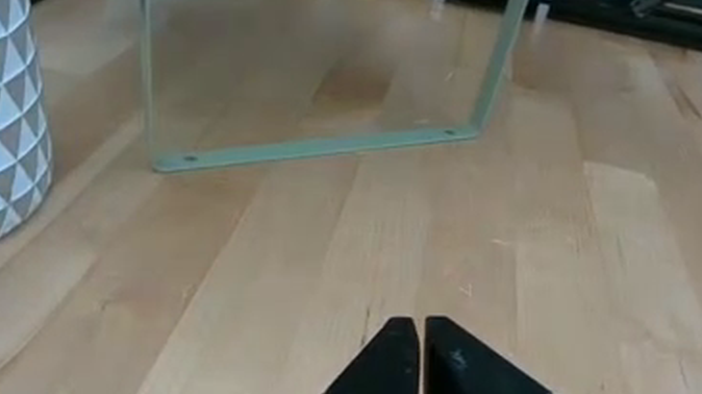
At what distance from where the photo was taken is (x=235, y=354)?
0.242 metres

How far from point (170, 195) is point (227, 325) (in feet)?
0.317

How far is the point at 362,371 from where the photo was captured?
8.0 cm

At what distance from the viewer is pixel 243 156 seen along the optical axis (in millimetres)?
358

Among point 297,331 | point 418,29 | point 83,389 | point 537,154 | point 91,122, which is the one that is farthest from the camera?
point 418,29

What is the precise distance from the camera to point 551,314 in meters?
0.288

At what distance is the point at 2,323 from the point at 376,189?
0.641ft

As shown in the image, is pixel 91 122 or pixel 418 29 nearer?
pixel 91 122

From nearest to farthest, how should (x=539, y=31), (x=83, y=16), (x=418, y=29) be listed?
(x=83, y=16)
(x=418, y=29)
(x=539, y=31)

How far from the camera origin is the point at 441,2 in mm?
661

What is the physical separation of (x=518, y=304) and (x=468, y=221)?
64mm

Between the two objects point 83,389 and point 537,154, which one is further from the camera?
point 537,154

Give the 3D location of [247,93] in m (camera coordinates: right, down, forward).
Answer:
(-0.070, -0.069, 0.427)

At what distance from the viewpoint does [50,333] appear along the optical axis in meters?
0.238

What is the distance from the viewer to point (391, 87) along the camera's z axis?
47.1cm

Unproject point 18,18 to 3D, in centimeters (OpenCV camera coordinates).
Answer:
(-13.1, -7.0, 25.0)

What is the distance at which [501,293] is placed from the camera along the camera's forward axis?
11.66 inches

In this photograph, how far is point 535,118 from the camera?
461 millimetres

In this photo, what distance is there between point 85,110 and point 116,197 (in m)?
0.094

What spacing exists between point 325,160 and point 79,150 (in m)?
0.136

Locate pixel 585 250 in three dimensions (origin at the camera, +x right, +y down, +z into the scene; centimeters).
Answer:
(12.7, 2.9, 33.5)

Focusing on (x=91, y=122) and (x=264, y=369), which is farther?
(x=91, y=122)
